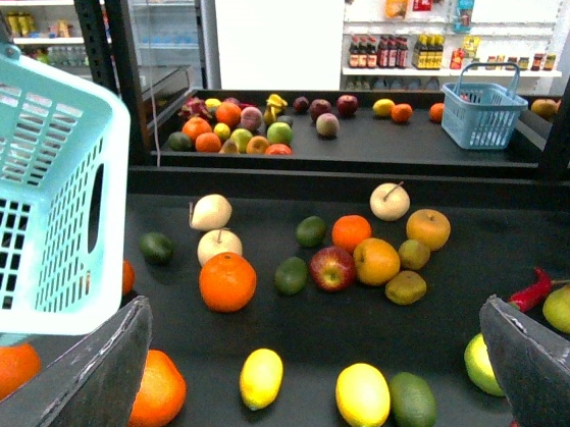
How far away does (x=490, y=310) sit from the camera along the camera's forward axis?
9.8 cm

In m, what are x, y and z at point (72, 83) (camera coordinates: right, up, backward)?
(-0.224, 0.138, -0.426)

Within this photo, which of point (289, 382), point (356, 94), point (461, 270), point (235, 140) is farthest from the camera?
point (356, 94)

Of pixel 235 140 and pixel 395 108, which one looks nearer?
pixel 235 140

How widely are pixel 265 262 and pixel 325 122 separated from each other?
829 millimetres

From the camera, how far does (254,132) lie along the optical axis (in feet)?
5.027

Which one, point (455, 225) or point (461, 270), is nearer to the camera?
point (461, 270)

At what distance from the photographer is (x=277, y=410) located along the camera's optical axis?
531mm

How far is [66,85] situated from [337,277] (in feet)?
1.610

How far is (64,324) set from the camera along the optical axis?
0.309 m

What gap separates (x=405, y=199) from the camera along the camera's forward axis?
931 millimetres

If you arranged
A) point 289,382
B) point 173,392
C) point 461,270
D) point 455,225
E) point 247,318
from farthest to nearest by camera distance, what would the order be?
1. point 455,225
2. point 461,270
3. point 247,318
4. point 289,382
5. point 173,392

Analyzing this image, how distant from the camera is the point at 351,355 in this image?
608 mm

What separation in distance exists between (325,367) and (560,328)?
38.1cm

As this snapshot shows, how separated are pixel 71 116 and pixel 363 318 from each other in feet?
1.688

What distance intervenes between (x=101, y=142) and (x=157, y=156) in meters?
0.667

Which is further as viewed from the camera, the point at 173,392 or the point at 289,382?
the point at 289,382

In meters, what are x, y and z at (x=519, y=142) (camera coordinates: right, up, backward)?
(0.764, 0.233, -1.329)

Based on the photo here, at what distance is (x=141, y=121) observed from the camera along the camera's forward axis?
3.337ft

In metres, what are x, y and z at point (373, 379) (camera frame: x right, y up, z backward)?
(0.112, -0.210, -0.507)

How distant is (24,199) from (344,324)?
19.76 inches

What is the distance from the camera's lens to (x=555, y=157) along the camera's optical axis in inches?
38.91

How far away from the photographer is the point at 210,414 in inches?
20.61
